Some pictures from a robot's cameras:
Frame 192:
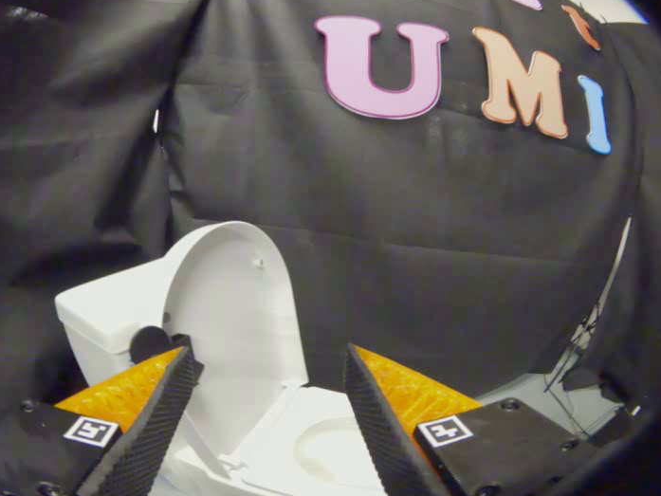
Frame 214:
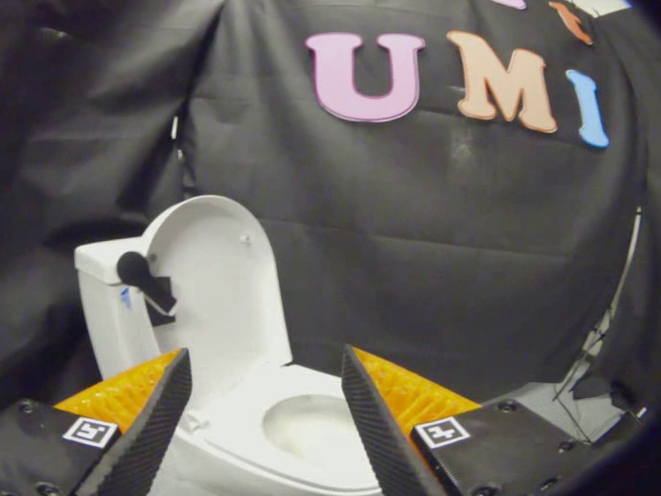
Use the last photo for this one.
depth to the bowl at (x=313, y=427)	19.2 inches.
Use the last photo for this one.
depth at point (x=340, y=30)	25.3 inches.
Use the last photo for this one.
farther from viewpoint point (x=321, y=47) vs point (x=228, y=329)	Point (x=321, y=47).
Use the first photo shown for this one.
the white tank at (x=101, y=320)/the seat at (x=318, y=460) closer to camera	The white tank.
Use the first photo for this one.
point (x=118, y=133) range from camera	16.9 inches.
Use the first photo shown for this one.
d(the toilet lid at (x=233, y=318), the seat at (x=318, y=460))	13.3 inches.
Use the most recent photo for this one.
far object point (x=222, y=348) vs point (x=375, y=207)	Point (x=375, y=207).
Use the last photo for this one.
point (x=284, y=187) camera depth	30.3 inches.
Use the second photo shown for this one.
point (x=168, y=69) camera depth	22.6 inches.
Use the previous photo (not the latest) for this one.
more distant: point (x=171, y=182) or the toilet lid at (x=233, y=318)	Point (x=171, y=182).
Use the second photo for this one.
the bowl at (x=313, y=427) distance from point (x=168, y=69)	38.3 inches.
